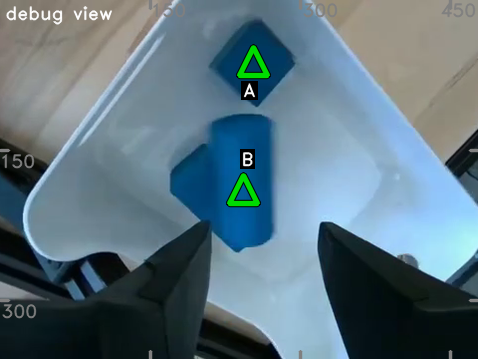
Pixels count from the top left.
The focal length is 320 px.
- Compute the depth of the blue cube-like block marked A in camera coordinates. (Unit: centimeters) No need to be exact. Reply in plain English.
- I'd estimate 17 cm.
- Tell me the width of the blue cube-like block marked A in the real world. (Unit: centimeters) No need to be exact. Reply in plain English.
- Probably around 3 cm.
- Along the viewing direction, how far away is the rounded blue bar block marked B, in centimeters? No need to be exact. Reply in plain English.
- Estimated at 18 cm.
